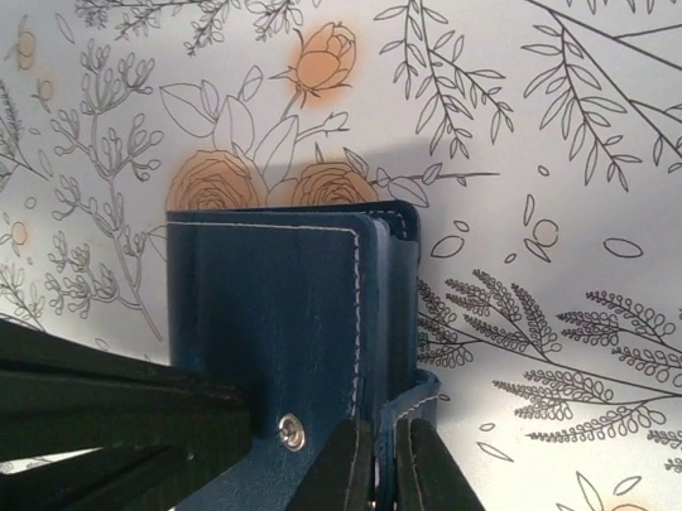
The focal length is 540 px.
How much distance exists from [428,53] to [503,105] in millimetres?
23

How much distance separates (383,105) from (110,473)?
0.110 m

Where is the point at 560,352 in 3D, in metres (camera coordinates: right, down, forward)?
(0.050, 0.022, 0.119)

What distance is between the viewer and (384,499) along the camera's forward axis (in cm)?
9.0

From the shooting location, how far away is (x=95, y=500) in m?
0.123

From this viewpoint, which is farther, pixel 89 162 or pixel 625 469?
pixel 89 162

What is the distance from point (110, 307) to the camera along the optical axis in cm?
19.2

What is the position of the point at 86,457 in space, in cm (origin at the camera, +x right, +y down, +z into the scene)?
(-6.2, 4.9, 13.6)

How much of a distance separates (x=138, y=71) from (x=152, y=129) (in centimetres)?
2.0

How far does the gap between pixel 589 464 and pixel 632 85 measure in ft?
0.274

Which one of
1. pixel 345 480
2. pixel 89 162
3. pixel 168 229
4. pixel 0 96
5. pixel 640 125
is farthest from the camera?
pixel 0 96

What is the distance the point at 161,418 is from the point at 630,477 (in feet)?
0.335

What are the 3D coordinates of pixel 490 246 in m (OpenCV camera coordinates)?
(0.035, -0.002, 0.126)

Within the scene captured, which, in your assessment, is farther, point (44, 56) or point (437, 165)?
point (44, 56)

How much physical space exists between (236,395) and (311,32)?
0.315 feet

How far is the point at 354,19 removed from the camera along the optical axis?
0.459ft

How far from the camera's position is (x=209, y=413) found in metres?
0.123

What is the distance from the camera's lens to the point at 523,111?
12.0 cm

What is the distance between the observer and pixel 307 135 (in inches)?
5.86

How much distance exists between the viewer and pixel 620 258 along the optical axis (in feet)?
0.368

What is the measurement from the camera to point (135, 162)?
181 millimetres

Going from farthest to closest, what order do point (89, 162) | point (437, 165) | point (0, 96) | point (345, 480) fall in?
point (0, 96) → point (89, 162) → point (437, 165) → point (345, 480)
